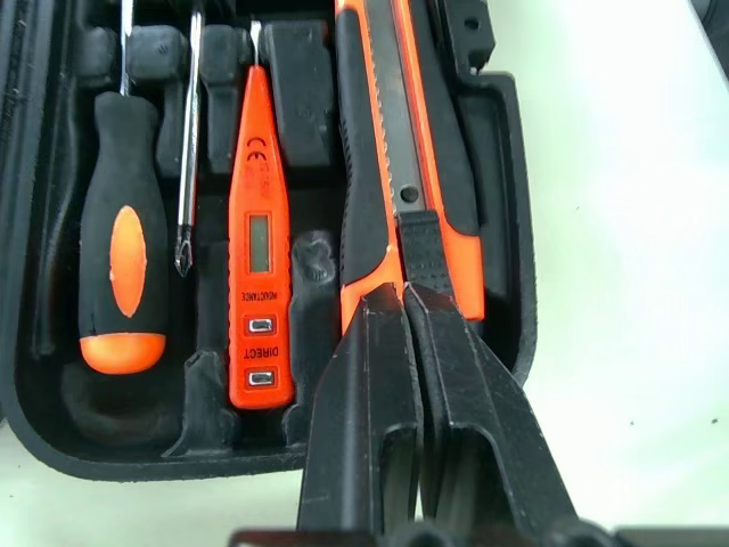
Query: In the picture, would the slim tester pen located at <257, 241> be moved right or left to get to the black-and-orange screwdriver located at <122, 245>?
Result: left
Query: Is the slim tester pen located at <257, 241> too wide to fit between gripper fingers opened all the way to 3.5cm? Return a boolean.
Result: false
